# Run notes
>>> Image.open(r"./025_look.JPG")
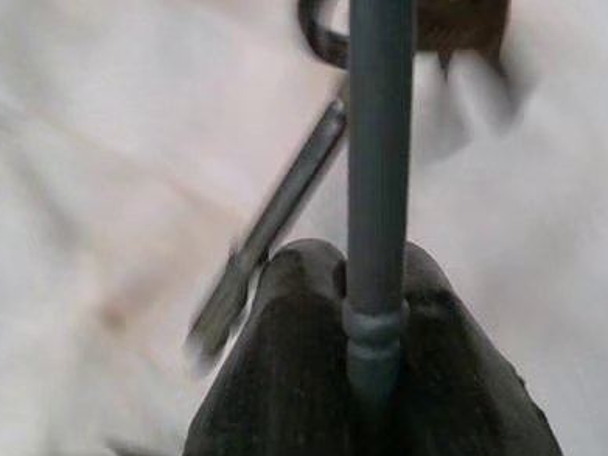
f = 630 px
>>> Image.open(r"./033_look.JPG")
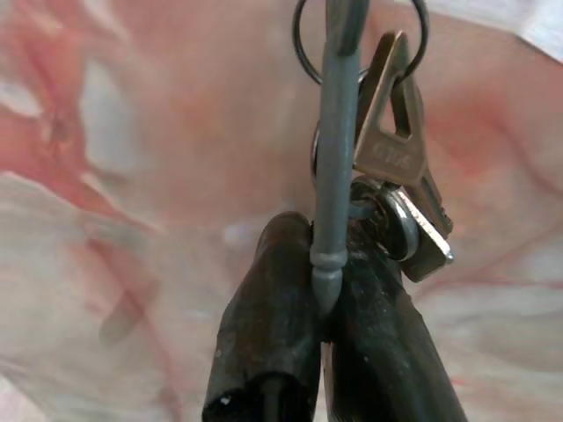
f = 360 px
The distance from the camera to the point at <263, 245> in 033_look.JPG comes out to 7.0 cm.
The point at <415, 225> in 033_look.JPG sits 8.0 cm from the camera.
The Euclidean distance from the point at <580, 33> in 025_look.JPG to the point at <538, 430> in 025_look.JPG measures 86.7 cm.
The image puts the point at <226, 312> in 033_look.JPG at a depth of 6.2 cm.
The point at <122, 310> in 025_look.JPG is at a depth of 101.6 cm.
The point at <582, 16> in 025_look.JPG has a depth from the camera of 81.1 cm.
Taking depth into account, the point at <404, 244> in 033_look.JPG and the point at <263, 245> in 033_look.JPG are 3.4 cm apart.
